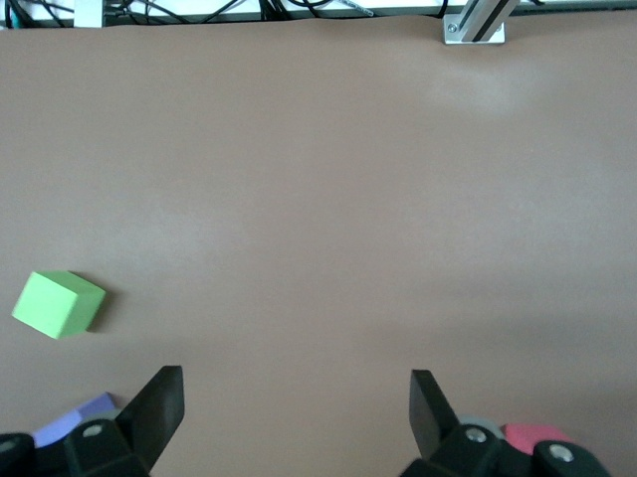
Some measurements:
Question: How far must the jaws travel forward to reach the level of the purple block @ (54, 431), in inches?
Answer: Projected onto the approach axis, the distance from the fingertips to the purple block @ (54, 431) comes to 10.2 in.

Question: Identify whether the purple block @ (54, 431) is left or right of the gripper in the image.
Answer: For alignment with the purple block @ (54, 431), the direction of travel is left.

